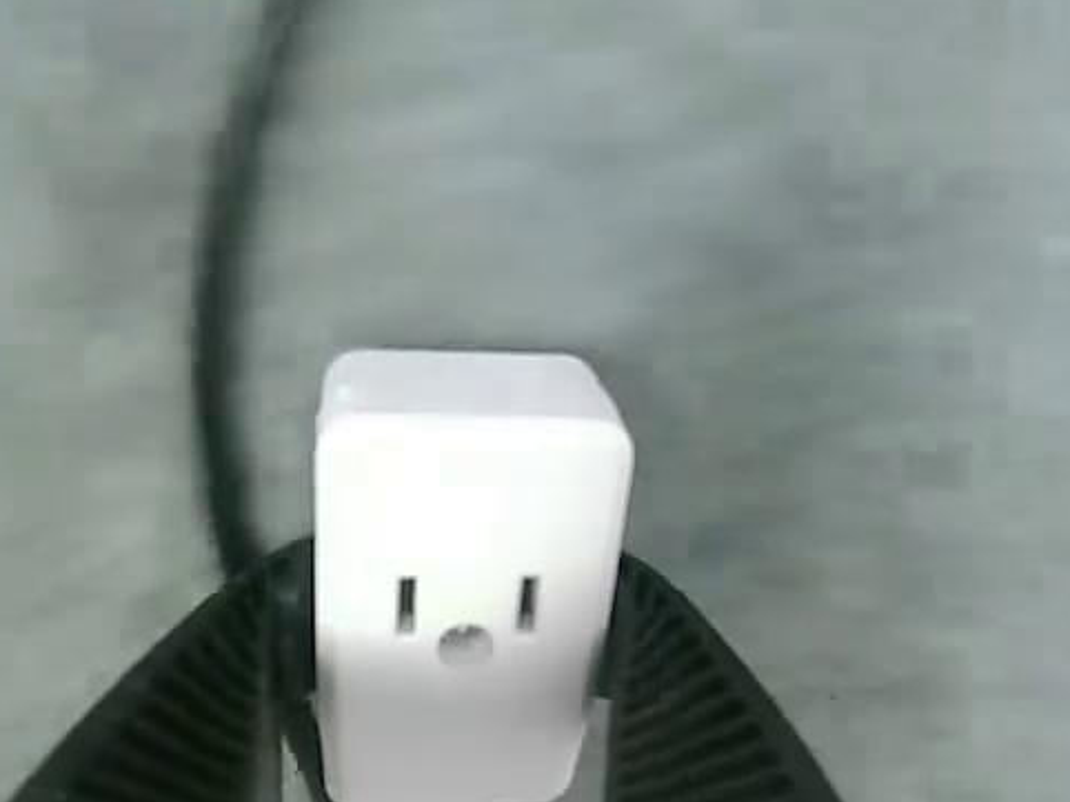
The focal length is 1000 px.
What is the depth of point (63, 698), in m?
0.117
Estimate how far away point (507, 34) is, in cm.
10.8
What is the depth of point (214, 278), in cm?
10.7
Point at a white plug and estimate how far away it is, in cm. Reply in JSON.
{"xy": [471, 469], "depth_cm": 10.0}
